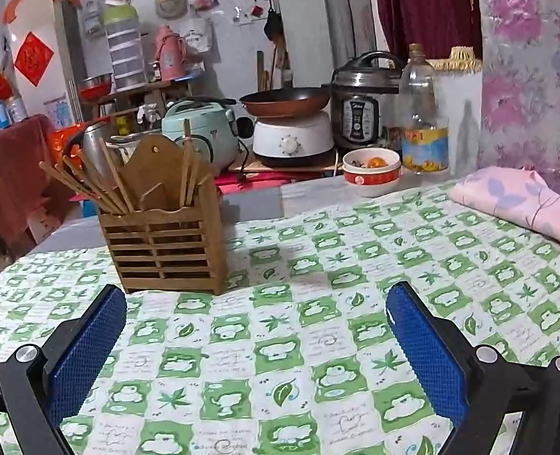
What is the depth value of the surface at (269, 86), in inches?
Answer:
It's about 83.9 inches away.
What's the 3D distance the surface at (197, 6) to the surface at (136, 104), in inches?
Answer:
approx 33.5 inches
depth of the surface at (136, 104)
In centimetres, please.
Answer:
Looks like 186.5 centimetres.
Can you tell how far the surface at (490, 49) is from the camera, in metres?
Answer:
Its depth is about 0.420 metres.
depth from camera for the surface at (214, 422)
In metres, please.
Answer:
0.218 metres, roughly.
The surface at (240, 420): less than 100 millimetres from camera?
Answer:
nope
